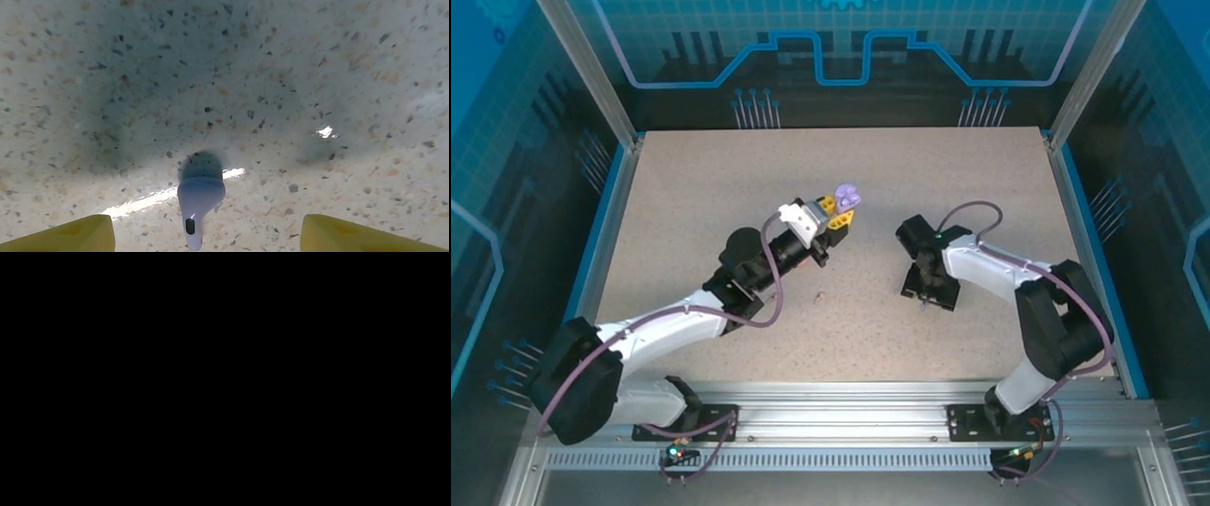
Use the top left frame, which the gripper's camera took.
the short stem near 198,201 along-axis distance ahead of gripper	1.2 cm
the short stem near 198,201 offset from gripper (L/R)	0.3 cm to the left
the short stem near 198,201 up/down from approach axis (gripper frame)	0.1 cm up
